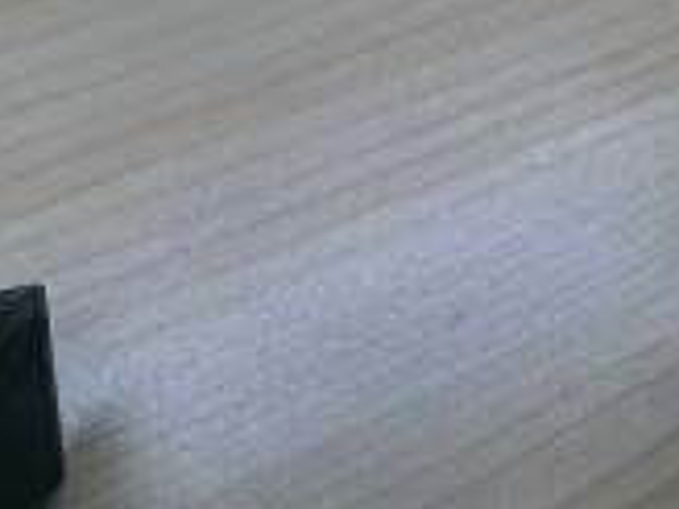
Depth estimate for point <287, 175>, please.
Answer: Looks like 0.121 m.
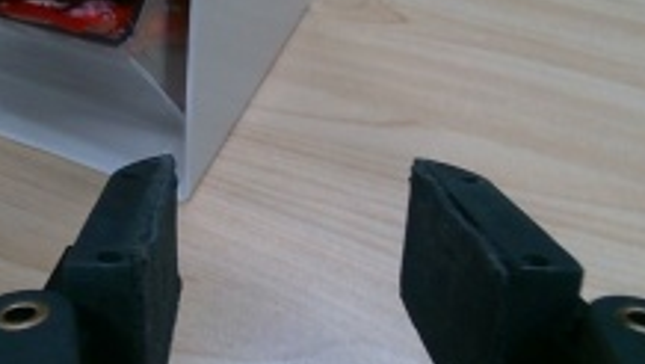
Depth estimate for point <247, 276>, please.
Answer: Looks like 0.202 m.
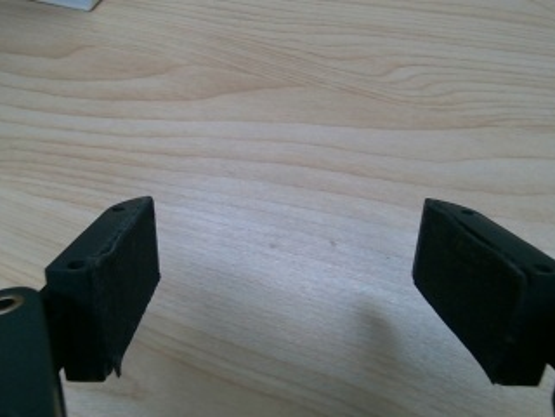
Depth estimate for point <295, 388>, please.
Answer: Looks like 0.109 m.
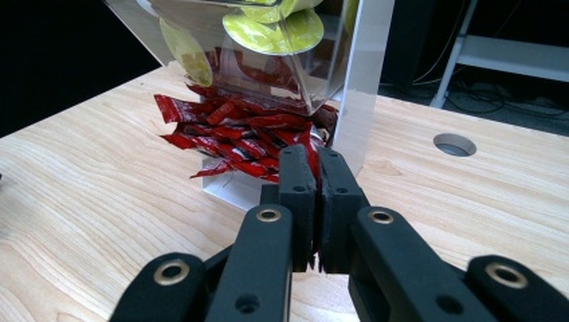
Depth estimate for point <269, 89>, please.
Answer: Looks like 0.181 m.
